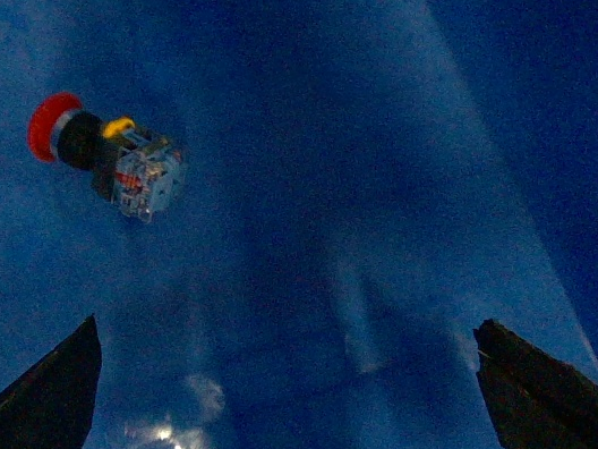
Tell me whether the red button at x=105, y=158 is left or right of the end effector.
Left
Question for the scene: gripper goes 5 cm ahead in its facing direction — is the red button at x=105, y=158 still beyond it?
Yes
